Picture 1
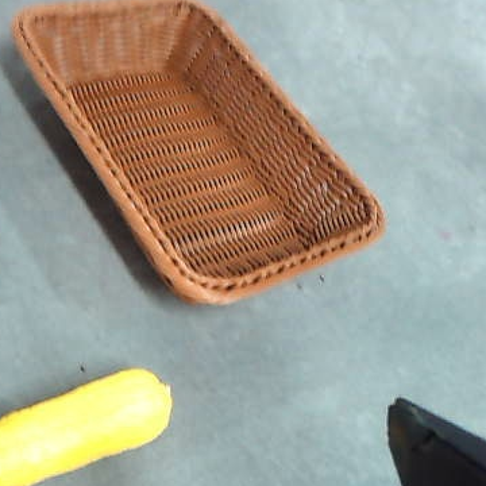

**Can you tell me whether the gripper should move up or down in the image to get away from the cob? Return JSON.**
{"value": "up"}

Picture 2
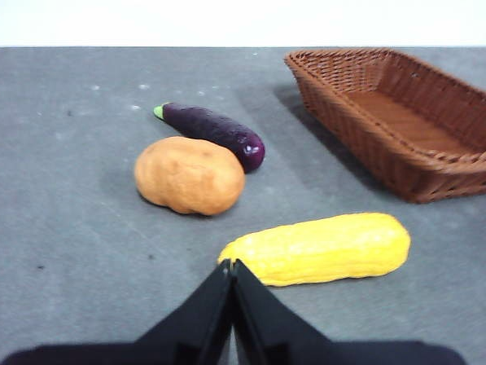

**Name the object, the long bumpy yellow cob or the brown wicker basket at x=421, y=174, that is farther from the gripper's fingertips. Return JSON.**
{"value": "brown wicker basket"}

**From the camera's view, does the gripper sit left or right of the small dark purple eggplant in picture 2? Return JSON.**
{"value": "right"}

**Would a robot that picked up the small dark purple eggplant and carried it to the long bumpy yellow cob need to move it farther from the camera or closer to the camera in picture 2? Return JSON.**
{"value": "closer"}

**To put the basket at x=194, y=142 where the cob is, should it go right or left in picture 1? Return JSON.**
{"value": "left"}

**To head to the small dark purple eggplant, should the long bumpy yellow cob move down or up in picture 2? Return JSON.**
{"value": "up"}

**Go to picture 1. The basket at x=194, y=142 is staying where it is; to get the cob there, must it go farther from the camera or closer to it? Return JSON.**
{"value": "farther"}

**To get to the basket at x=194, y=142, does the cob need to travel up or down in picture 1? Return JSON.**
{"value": "up"}

